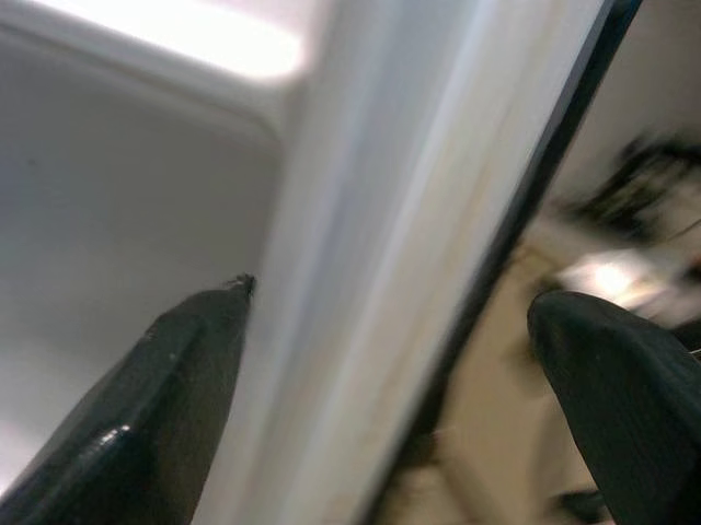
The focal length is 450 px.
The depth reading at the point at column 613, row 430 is 74 millimetres.
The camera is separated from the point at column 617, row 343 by 76 millimetres.
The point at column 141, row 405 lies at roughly 59 millimetres from the camera.
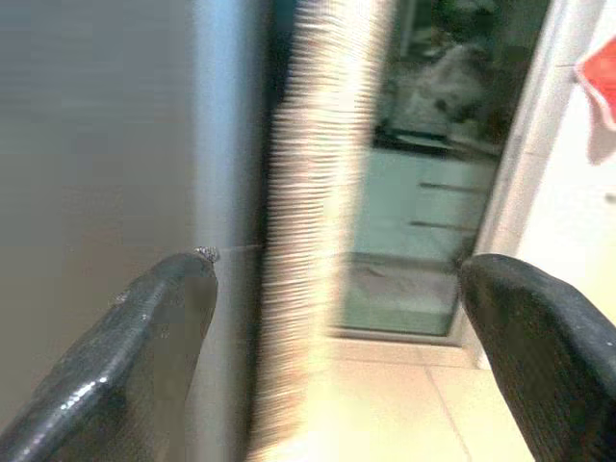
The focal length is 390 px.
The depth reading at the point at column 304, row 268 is 123 millimetres.
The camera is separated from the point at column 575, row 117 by 1042 millimetres.
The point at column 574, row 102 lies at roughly 1028 millimetres from the camera.
